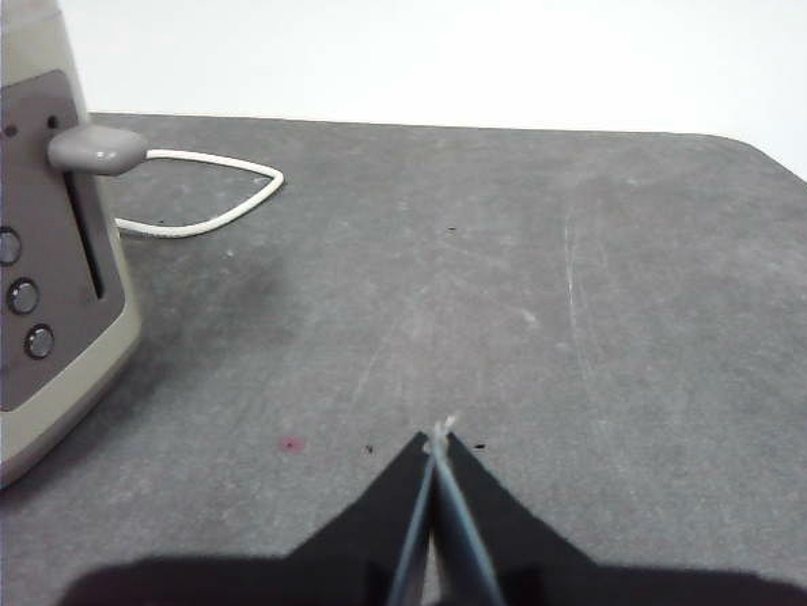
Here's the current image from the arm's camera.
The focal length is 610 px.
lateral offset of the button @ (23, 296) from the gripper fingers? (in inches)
Probably 6.3 inches left.

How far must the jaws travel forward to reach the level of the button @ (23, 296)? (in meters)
About 0.106 meters.

